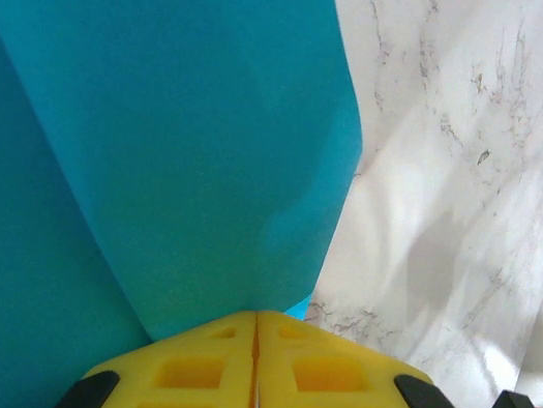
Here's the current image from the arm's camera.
[request] What's the camera depth reading for pixel 146,326?
A. 3.5 cm B. 7.5 cm
[reply] B
[request] Please report the distance between the lens and pixel 319,257.
A. 11.0 cm B. 5.2 cm C. 23.1 cm
[reply] A
[request] Who is nearer to the camera, pixel 85,286 or pixel 434,9?
A. pixel 434,9 B. pixel 85,286
[reply] B
[request] depth of pixel 384,9
A. 7.4 cm B. 10.5 cm
[reply] B
[request] Report the depth value at pixel 267,230.
A. 15.7 cm B. 9.1 cm C. 27.3 cm
[reply] B
[request] At what distance from the camera does pixel 240,334 appear?
A. 7.6 cm B. 4.2 cm
[reply] A
[request] What distance is there between pixel 384,9 and pixel 85,286?
A. 9.6 cm B. 4.0 cm C. 6.2 cm
[reply] A
